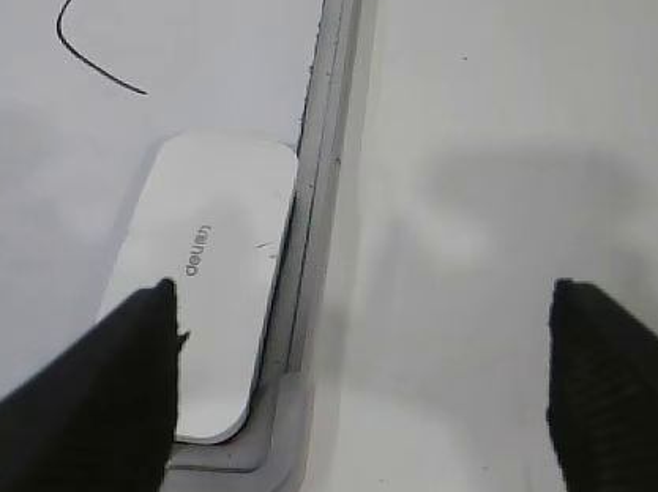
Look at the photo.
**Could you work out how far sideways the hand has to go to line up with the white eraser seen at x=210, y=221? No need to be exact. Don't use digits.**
Six centimetres left.

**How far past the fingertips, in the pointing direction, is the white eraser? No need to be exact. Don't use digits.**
Nineteen centimetres.

